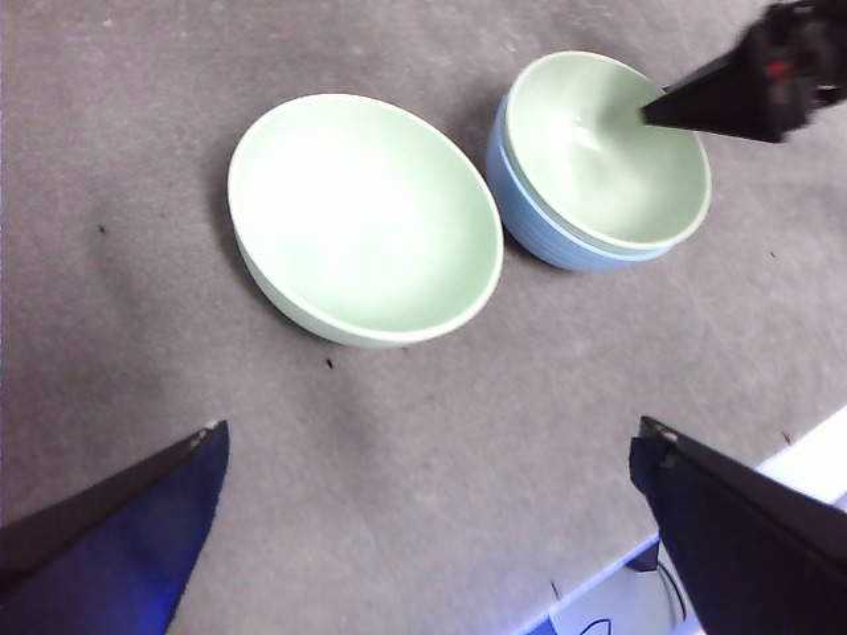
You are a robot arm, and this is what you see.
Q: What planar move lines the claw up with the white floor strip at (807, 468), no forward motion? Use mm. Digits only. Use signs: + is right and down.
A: (+272, +186)
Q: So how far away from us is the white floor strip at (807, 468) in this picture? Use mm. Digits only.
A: 440
